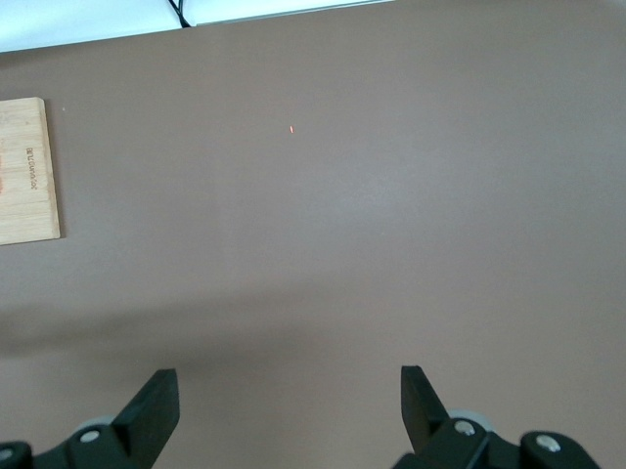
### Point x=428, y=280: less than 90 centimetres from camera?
Yes.

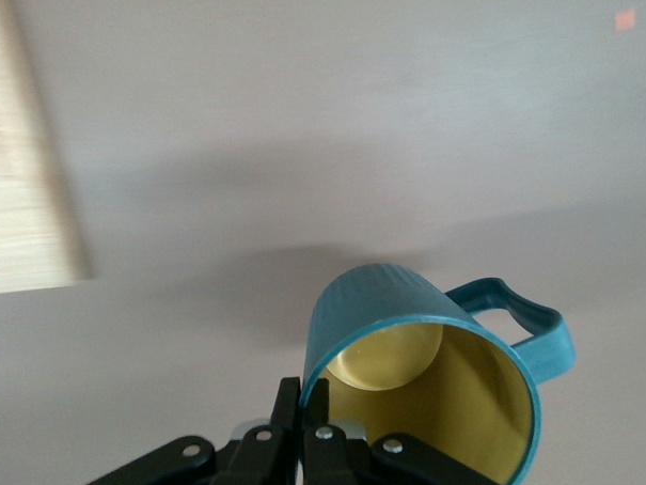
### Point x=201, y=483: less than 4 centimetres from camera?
No.

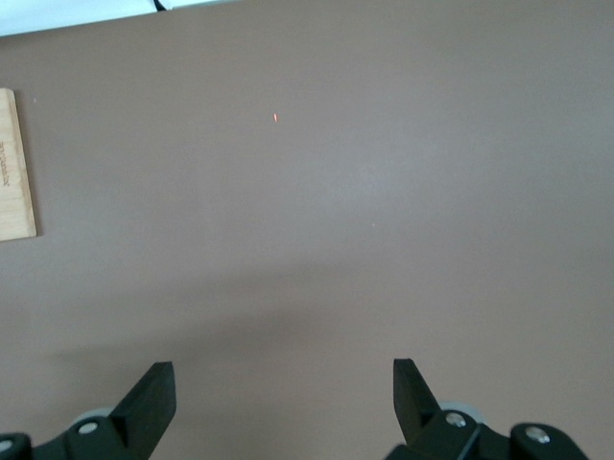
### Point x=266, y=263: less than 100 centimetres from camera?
Yes.

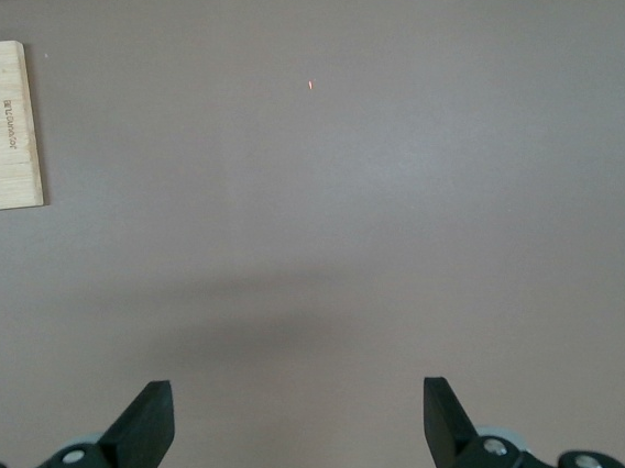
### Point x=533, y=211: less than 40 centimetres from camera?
No.

